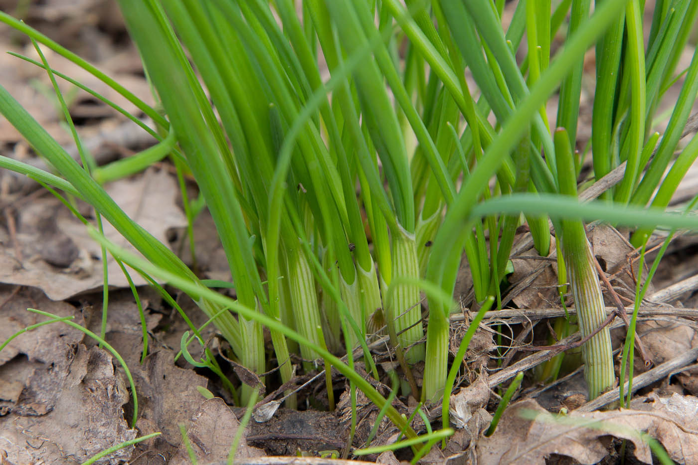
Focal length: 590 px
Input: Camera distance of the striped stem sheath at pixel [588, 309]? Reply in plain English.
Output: The camera depth at the striped stem sheath at pixel [588, 309] is 14.9 cm.
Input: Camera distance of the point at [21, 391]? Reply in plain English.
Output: The camera depth at the point at [21, 391] is 18.1 cm.
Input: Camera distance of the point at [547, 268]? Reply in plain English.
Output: The camera depth at the point at [547, 268] is 17.4 cm.
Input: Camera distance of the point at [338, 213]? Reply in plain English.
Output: The camera depth at the point at [338, 213] is 15.2 cm.
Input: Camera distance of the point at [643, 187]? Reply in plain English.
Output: The camera depth at the point at [643, 187] is 16.4 cm.
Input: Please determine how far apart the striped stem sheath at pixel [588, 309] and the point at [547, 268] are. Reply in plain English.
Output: Between the striped stem sheath at pixel [588, 309] and the point at [547, 268], the distance is 2.7 cm.
